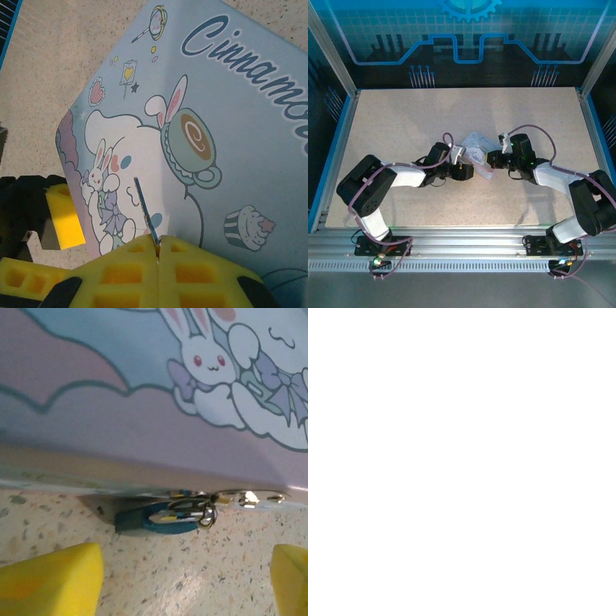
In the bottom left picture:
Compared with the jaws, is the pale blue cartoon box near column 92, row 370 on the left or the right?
left
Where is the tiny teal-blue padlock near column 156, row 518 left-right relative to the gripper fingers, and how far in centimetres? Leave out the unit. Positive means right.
-1.0
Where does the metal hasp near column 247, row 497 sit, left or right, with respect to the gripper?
right
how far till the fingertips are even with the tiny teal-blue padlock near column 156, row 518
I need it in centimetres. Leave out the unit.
1.0
